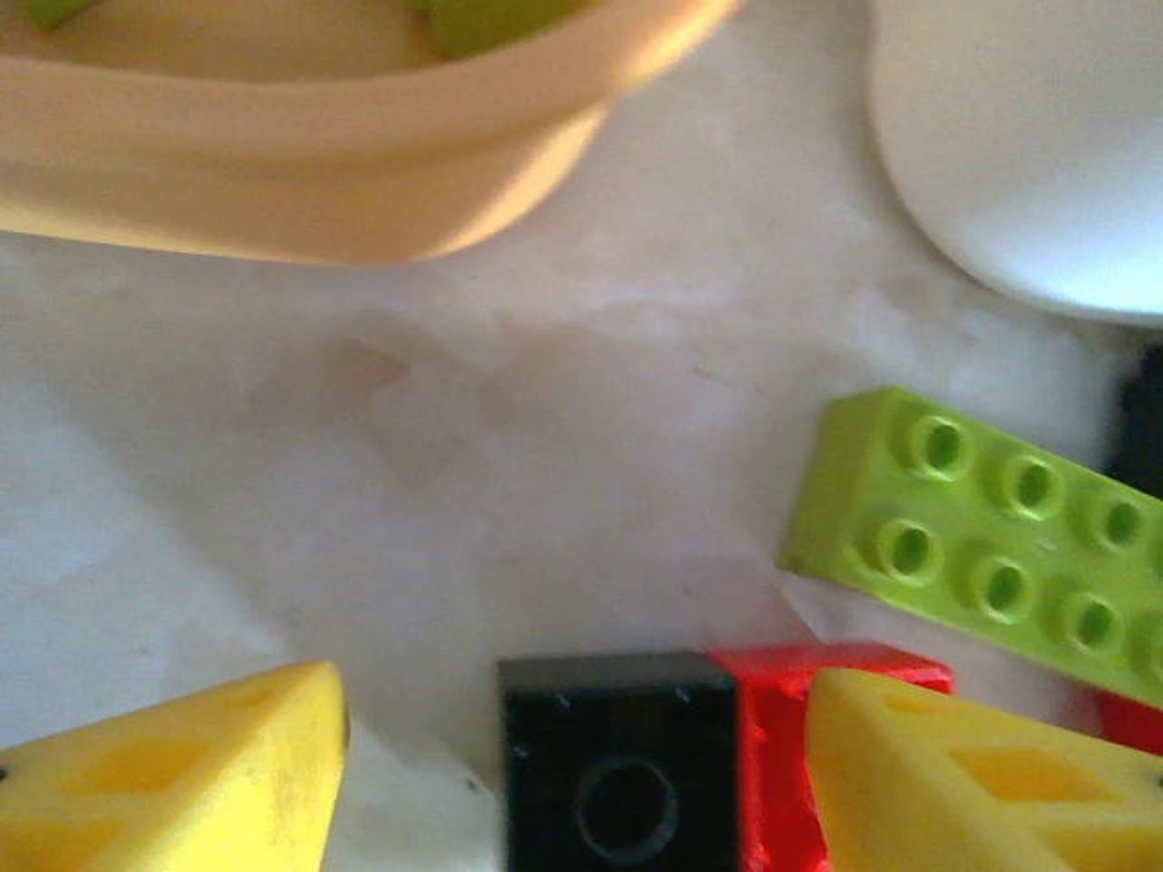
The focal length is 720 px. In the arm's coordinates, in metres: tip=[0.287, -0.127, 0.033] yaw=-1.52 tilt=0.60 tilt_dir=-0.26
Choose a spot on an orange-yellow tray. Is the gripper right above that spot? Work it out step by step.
Orange-yellow tray: at (328, 164)
Going straight down, the gripper lands at: (575, 702)
Offset right in the image ≈ -0.028 m
Offset up in the image ≈ 0.049 m
Image right, in the arm's axes = (cos(yaw), sin(yaw)) = (cos(-1.52), sin(-1.52)) = (0.051, -0.999)
Image up, in the arm's axes = (-sin(yaw), cos(yaw)) = (0.999, 0.051)
Move = offset right × image right + offset up × image up = -0.028 × (0.051, -0.999) + 0.049 × (0.999, 0.051) = (0.048, 0.030) m
Goal = tip + move = (0.287, -0.127) + (0.048, 0.030) = (0.335, -0.097) m
Distance to move = √(0.048² + 0.030²) = 0.057 m
Lined up (within 0.02 m)? 0.057 ≥ 0.02, so no
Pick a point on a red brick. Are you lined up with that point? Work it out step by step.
Red brick: at (773, 725)
Going straight down, the gripper lands at: (575, 702)
Offset right in the image ≈ 0.029 m
Offset up in the image ≈ -0.004 m
Image right, in the arm's axes = (cos(yaw), sin(yaw)) = (cos(-1.52), sin(-1.52)) = (0.051, -0.999)
Image up, in the arm's axes = (-sin(yaw), cos(yaw)) = (0.999, 0.051)
Move = offset right × image right + offset up × image up = 0.029 × (0.051, -0.999) + (-0.004) × (0.999, 0.051) = (-0.003, -0.029) m
Goal = tip + move = (0.287, -0.127) + (-0.003, -0.029) = (0.284, -0.156) m
Distance to move = √((-0.003)² + (-0.029)²) = 0.029 m
Lined up (within 0.02 m)? 0.029 ≥ 0.02, so no
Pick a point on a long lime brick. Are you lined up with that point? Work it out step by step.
Long lime brick: at (989, 535)
Going straight down, the gripper lands at: (575, 702)
Offset right in the image ≈ 0.063 m
Offset up in the image ≈ 0.022 m
Image right, in the arm's axes = (cos(yaw), sin(yaw)) = (cos(-1.52), sin(-1.52)) = (0.051, -0.999)
Image up, in the arm's axes = (-sin(yaw), cos(yaw)) = (0.999, 0.051)
Move = offset right × image right + offset up × image up = 0.063 × (0.051, -0.999) + 0.022 × (0.999, 0.051) = (0.025, -0.062) m
Goal = tip + move = (0.287, -0.127) + (0.025, -0.062) = (0.312, -0.189) m
Distance to move = √(0.025² + (-0.062)²) = 0.067 m
Lined up (within 0.02 m)? 0.067 ≥ 0.02, so no
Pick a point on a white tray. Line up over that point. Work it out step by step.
White tray: at (1036, 164)
Going straight down, the gripper lands at: (575, 702)
Offset right in the image ≈ 0.060 m
Offset up in the image ≈ 0.072 m
Image right, in the arm's axes = (cos(yaw), sin(yaw)) = (cos(-1.52), sin(-1.52)) = (0.051, -0.999)
Image up, in the arm's axes = (-sin(yaw), cos(yaw)) = (0.999, 0.051)
Move = offset right × image right + offset up × image up = 0.060 × (0.051, -0.999) + 0.072 × (0.999, 0.051) = (0.075, -0.056) m
Goal = tip + move = (0.287, -0.127) + (0.075, -0.056) = (0.362, -0.183) m
Distance to move = √(0.075² + (-0.056)²) = 0.094 m
Already lined up (within 0.02 m)? 0.094 ≥ 0.02, so no
